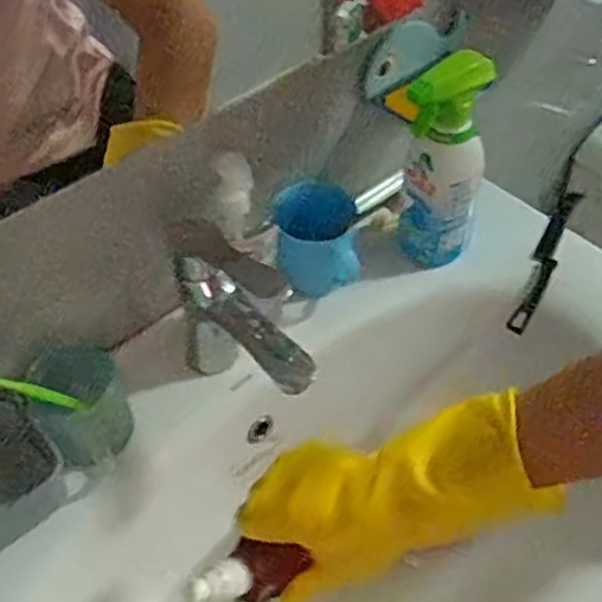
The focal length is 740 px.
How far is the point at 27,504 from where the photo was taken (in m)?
0.629

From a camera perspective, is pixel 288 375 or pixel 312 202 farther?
pixel 312 202

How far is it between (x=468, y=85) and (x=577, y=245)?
272mm

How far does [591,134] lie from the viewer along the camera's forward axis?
114.3 cm

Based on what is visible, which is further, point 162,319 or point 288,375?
point 162,319

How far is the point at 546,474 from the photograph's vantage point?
0.451m

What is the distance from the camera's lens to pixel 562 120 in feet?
4.264

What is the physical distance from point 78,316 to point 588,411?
18.49 inches

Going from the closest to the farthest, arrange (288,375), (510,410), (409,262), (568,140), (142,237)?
1. (510,410)
2. (288,375)
3. (142,237)
4. (409,262)
5. (568,140)

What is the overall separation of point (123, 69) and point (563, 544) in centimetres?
68.2

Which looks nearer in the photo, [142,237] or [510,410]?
[510,410]

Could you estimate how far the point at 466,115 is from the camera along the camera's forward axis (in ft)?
2.190

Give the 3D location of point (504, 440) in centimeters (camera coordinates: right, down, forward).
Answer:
(12.5, 8.6, 45.9)

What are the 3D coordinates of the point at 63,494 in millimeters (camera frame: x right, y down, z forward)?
(-208, 170, 641)

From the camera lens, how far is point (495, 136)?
1.345 meters

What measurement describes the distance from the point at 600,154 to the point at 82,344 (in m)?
0.852

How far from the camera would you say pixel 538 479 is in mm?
451

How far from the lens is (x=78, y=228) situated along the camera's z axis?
69.5 cm

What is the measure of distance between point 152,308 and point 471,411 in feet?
1.201

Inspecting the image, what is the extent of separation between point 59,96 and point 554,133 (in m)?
0.867

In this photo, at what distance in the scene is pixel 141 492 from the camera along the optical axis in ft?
2.210

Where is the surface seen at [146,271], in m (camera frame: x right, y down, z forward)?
(-0.152, -0.028, 0.721)

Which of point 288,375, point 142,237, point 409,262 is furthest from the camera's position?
point 409,262
